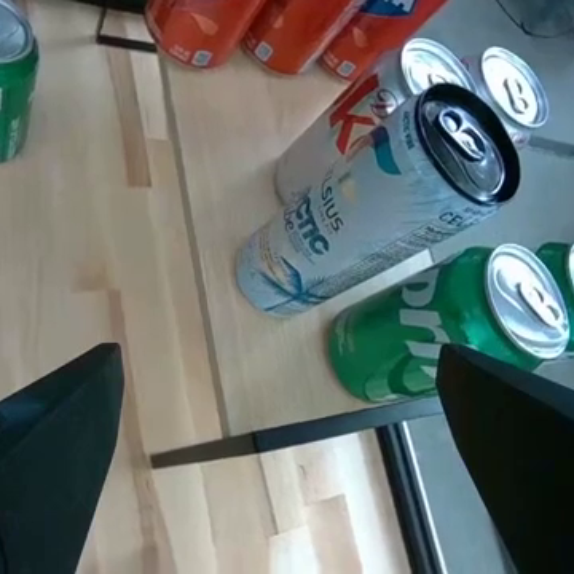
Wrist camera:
Direction to move the gripper sideways, away from the silver can seen at <420, 66>: left.
From the jaws, the silver-and-red can seen at <509, 86> is off to the right as seen in the photo.
The side of the image the orange can seen at <196, 26> must move toward to reach the silver-and-red can seen at <509, 86> is the right.
If the robot picked up the red can seen at <346, 53>, it would carry it to the silver-and-red can seen at <509, 86> by moving it to the right in the frame.
In distance from the camera, the red can seen at <346, 53> compared with the silver can seen at <420, 66> is farther.
